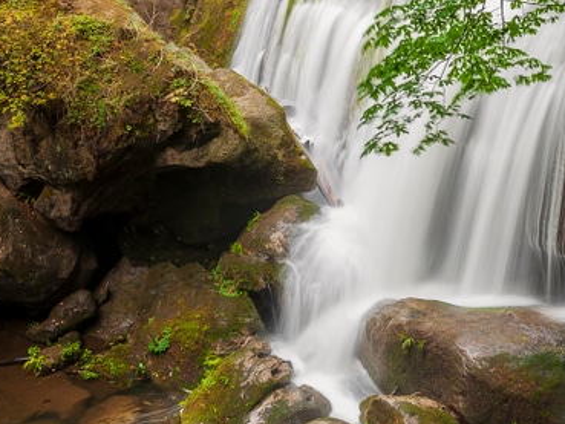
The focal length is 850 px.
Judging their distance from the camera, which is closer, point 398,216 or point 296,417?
point 296,417

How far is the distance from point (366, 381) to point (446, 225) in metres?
1.57

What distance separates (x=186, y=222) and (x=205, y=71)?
1425mm

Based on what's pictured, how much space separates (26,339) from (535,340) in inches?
174

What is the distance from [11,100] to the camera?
7331 mm

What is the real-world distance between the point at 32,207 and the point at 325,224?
260cm

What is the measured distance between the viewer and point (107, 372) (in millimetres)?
7220

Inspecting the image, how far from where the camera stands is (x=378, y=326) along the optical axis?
6.37 metres

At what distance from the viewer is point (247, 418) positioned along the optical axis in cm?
619

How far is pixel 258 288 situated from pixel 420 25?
395 cm

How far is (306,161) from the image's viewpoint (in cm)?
819

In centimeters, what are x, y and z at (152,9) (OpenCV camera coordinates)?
(-165, -261, 1109)

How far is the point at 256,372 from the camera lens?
6.45 metres

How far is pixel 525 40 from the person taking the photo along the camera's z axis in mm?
6977

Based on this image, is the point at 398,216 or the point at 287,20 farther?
the point at 287,20

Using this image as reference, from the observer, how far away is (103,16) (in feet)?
24.7

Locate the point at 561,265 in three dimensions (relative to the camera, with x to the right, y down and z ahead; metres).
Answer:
(2.13, 0.41, 6.35)

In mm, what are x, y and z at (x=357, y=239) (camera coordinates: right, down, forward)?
(693, 245, 7714)

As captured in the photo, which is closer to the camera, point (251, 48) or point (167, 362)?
point (167, 362)

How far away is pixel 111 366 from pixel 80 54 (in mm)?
2594

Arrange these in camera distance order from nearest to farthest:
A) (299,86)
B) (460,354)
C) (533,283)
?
(460,354), (533,283), (299,86)

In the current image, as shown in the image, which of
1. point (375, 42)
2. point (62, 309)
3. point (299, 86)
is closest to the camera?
point (375, 42)

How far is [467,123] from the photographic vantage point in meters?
7.36
